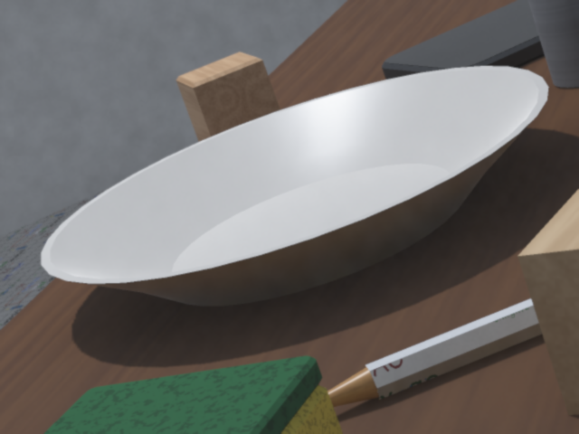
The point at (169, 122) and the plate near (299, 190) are 144.8 in apart.
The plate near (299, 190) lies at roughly 21.7 in from the camera.
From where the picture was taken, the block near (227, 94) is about 25.8 in away.
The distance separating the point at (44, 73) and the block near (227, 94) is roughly 136.4 in.
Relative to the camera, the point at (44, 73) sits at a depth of 159.7 in.
